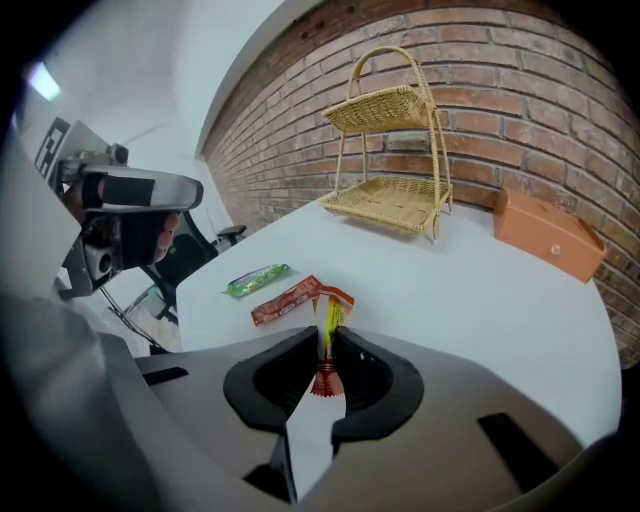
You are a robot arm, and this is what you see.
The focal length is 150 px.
Q: How far is the spot at [320, 317] from me, looking through this camera? Answer in a sentence.
A: Along the camera's viewing axis, the spot at [320, 317] is 0.107 metres out.
Q: What's nearer the camera in this picture, the yellow-and-red sachet or the spot at [430, 295]? Answer in a sentence. Write 'n/a' for anything that's not in the picture.
A: Between the yellow-and-red sachet and the spot at [430, 295], the lens is nearest to the yellow-and-red sachet.
Q: How much is the distance from the spot at [291, 152] to the basket near [392, 199]? Answer in a sentence. Write 'n/a' for anything that's not in the picture.
A: As the crow flies, the spot at [291, 152] to the basket near [392, 199] is 0.540 metres.
Q: Does this frame include the green sachet?
A: yes
Q: Which is nearer to the camera, would you say: the spot at [311, 322] or the spot at [225, 226]? Answer in a sentence.
A: Comparing the spot at [311, 322] and the spot at [225, 226], the smaller distance from the camera belongs to the spot at [311, 322].
Q: Locate a red sachet with one point. Write 'n/a' for anything that's not in the picture.
A: [285, 301]
